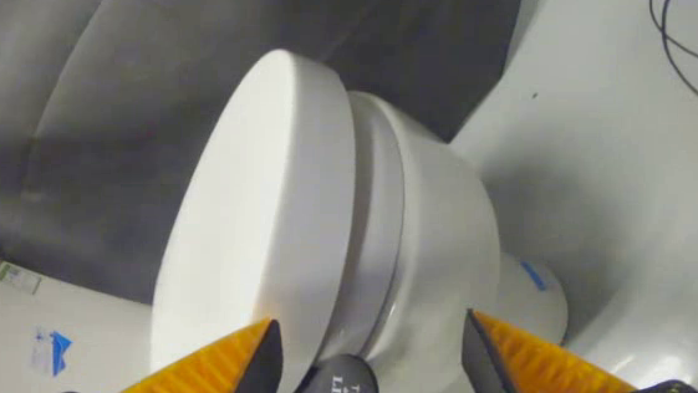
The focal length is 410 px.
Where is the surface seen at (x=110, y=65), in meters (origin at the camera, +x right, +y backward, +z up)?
(-0.393, -0.551, 0.235)

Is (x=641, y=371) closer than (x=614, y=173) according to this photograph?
Yes

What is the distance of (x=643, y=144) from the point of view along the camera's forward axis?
0.453 m

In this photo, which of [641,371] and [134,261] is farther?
[134,261]

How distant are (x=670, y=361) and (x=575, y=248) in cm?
23.2

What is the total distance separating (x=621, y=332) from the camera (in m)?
0.382

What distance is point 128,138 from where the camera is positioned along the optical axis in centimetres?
63.7

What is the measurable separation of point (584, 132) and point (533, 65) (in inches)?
9.23

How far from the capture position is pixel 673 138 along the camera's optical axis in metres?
0.411

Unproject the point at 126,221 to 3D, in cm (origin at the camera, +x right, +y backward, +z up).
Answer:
(-44.8, -73.6, -6.5)

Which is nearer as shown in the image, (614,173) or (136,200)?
(614,173)

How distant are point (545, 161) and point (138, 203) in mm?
738

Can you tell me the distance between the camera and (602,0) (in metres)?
0.582

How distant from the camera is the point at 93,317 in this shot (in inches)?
18.09

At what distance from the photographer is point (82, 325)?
439 mm

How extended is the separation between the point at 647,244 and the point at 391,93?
517mm

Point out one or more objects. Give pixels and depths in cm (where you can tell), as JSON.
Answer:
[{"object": "toilet lid", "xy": [254, 217]}, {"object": "toilet bowl", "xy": [434, 254]}, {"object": "black cloth wall", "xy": [161, 18], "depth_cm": 52.9}, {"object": "grey floor", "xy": [635, 204], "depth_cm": 43.9}, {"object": "white tank", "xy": [24, 341]}]

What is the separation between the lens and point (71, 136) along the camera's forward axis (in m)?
0.600
